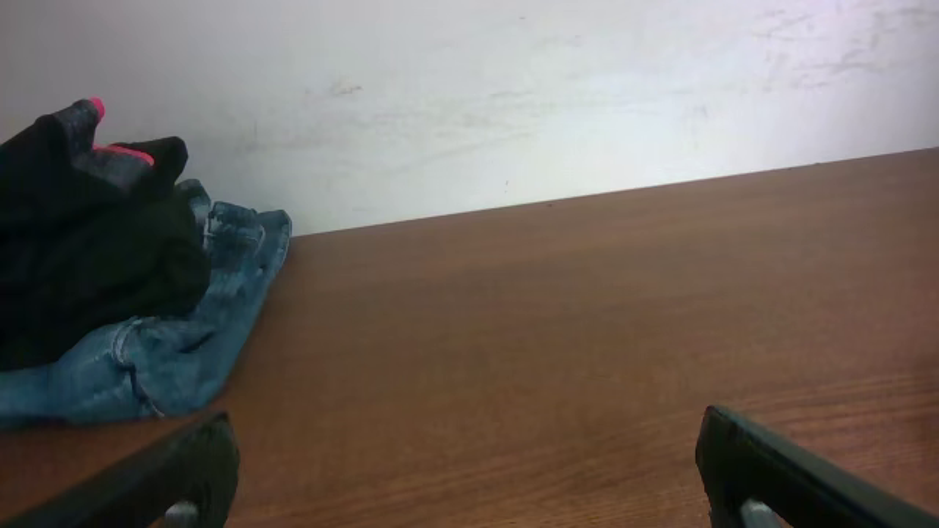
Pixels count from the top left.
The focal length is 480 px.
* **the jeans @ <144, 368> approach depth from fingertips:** 19 centimetres
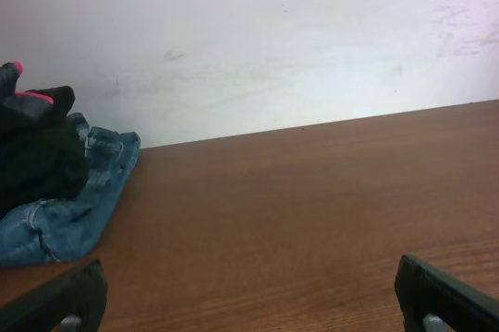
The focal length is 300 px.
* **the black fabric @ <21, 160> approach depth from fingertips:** 24 centimetres
